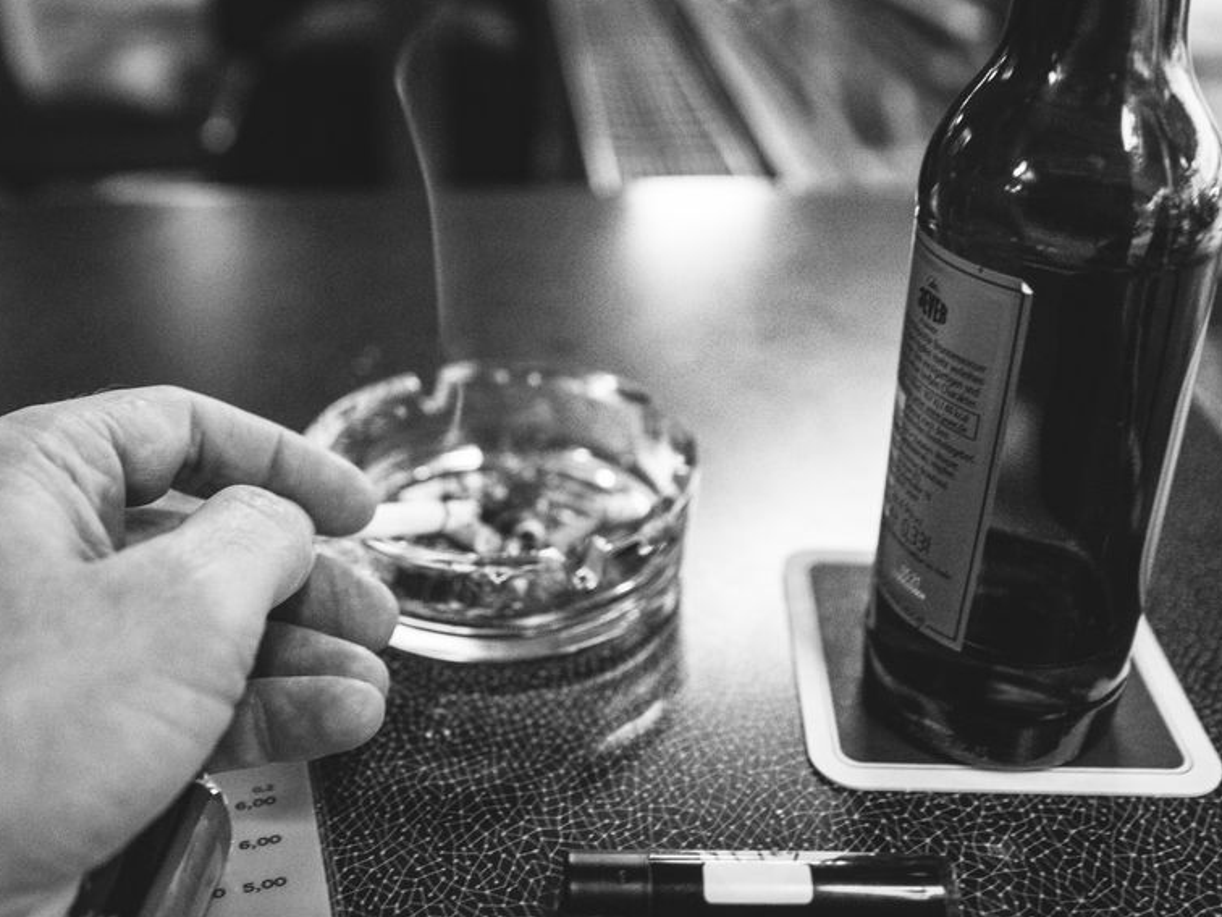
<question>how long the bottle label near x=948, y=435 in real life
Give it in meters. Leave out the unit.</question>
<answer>0.079</answer>
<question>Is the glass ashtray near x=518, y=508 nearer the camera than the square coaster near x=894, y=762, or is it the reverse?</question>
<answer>square coaster</answer>
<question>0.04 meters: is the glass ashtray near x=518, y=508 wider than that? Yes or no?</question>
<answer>yes</answer>
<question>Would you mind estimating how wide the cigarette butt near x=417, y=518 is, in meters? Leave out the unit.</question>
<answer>0.009</answer>
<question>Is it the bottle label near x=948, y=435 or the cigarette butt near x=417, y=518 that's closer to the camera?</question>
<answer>bottle label</answer>
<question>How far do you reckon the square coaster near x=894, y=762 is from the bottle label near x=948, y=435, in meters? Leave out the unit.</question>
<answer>0.082</answer>
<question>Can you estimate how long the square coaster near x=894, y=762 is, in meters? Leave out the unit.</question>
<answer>0.105</answer>
